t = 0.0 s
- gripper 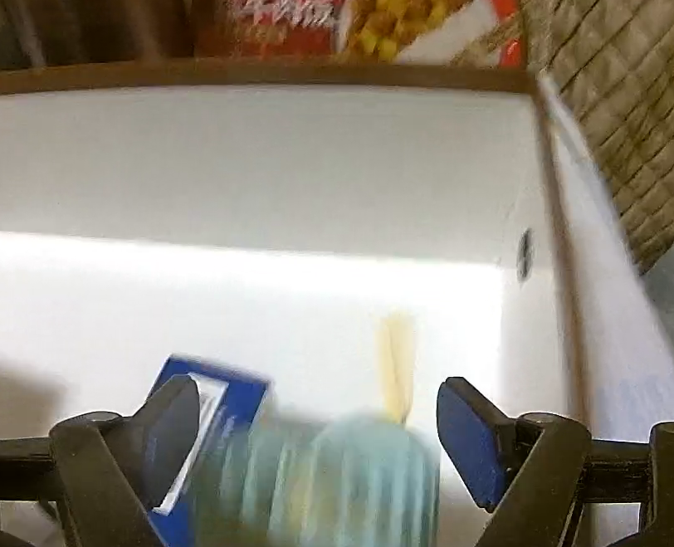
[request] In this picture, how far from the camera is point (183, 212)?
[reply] 12.0 in.
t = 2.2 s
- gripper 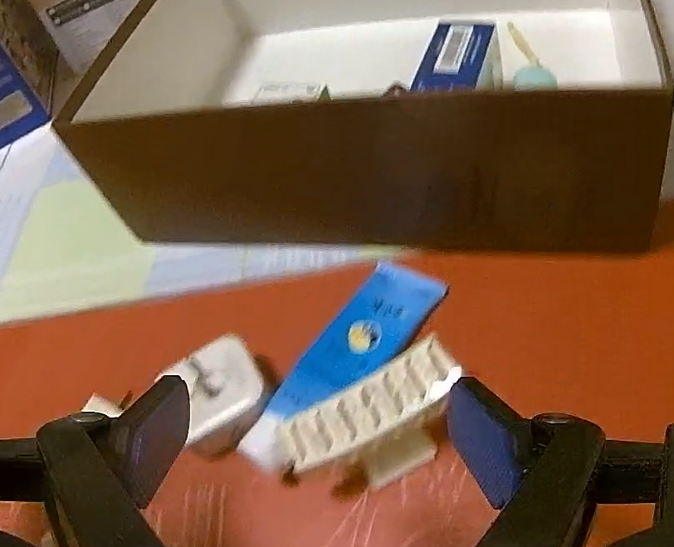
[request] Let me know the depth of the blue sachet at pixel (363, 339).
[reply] 13.0 in.
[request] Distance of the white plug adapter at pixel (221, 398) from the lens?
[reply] 12.2 in.
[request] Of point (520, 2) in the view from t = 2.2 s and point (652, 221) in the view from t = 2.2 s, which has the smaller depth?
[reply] Point (652, 221) in the view from t = 2.2 s.
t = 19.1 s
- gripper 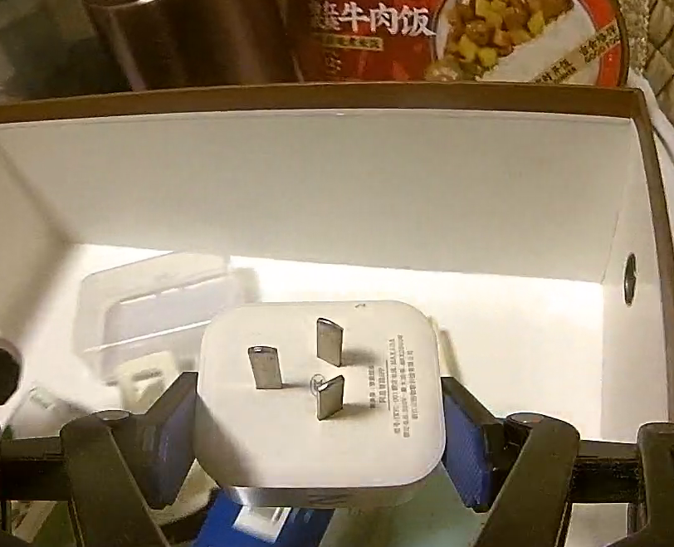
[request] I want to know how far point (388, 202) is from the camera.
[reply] 11.0 in.
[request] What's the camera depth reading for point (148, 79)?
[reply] 13.3 in.
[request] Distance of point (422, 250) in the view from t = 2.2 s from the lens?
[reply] 14.2 in.
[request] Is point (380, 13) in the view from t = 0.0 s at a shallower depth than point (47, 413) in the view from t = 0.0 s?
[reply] No.
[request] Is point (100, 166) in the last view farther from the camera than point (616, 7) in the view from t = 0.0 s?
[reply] No.
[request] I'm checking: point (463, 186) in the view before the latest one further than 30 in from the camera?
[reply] No.
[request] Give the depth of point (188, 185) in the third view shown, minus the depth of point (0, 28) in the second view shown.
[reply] -7.5 in.
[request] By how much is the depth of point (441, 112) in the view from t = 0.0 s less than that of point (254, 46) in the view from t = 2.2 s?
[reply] 11.9 in.
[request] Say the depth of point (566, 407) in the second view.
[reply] 11.2 in.
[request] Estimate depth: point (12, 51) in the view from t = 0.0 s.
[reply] 13.9 in.
